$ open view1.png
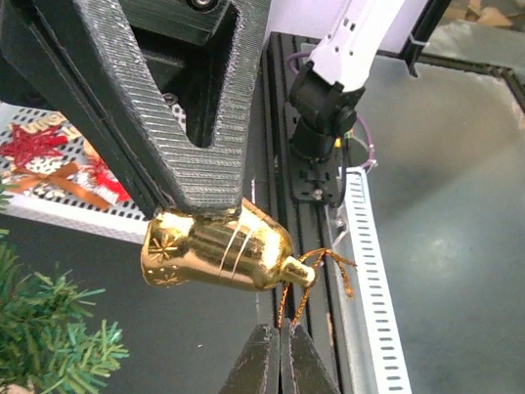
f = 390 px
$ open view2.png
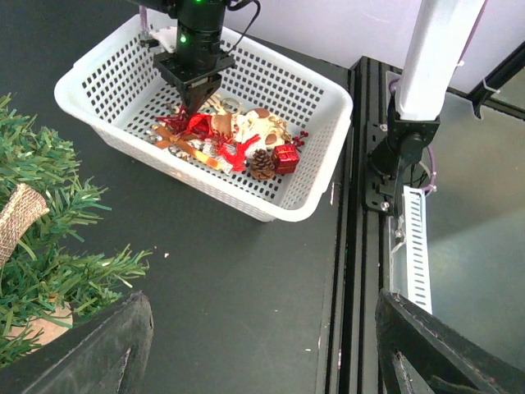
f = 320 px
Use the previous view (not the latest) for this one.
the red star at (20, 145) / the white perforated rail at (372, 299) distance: 48.7 cm
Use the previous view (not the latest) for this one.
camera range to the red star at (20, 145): 50.2 cm
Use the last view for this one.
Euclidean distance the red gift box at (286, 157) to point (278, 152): 1.5 cm
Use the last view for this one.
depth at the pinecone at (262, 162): 48.5 cm
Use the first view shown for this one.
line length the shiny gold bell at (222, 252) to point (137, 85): 3.9 cm
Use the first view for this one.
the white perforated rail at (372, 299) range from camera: 47.3 cm
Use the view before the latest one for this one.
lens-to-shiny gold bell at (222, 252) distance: 8.4 cm
